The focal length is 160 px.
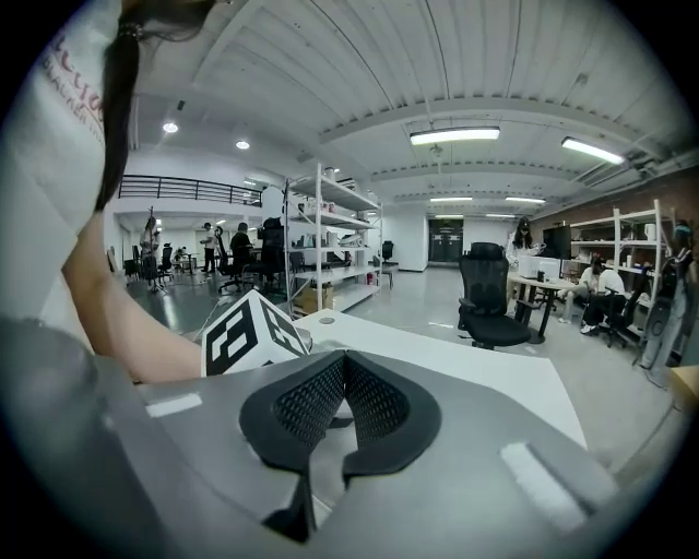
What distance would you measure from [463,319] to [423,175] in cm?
296.6

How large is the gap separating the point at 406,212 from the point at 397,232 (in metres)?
0.715

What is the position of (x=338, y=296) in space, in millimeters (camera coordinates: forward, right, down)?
(2488, -189, 323)

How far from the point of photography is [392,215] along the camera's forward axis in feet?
17.059

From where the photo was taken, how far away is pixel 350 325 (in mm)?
491

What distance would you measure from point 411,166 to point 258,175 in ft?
20.656

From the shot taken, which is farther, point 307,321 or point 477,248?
point 477,248

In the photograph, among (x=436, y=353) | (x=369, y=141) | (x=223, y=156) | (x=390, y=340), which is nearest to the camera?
(x=436, y=353)

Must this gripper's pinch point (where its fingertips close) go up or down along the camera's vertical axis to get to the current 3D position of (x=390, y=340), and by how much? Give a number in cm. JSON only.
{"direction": "down", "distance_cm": 11.3}

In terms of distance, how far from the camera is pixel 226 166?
467.0 cm

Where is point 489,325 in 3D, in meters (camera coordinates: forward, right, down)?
(0.927, 0.976, 0.355)

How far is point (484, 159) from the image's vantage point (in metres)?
2.099

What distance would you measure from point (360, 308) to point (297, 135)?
8.221 ft

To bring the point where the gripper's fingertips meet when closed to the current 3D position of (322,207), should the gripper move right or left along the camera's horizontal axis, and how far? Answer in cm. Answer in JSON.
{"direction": "left", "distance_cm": 30.4}

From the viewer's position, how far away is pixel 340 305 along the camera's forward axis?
214.5 cm

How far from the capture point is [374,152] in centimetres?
244.4

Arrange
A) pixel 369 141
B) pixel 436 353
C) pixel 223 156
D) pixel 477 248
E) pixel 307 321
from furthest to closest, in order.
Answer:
pixel 223 156 → pixel 369 141 → pixel 477 248 → pixel 307 321 → pixel 436 353

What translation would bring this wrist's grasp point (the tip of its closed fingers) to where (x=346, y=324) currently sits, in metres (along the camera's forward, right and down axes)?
(0.393, -0.004, 0.101)

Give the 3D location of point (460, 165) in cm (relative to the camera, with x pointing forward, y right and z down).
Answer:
(242.8, 207.0, -207.3)

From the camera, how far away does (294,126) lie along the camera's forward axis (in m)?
1.555

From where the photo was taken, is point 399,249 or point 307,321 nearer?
point 307,321

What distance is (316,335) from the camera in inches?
17.02

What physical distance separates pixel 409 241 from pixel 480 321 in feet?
14.319

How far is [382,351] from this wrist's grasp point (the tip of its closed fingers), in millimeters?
275

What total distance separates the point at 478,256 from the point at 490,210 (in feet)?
16.691

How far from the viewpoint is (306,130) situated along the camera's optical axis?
171.2 cm

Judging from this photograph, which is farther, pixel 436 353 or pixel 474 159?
pixel 474 159
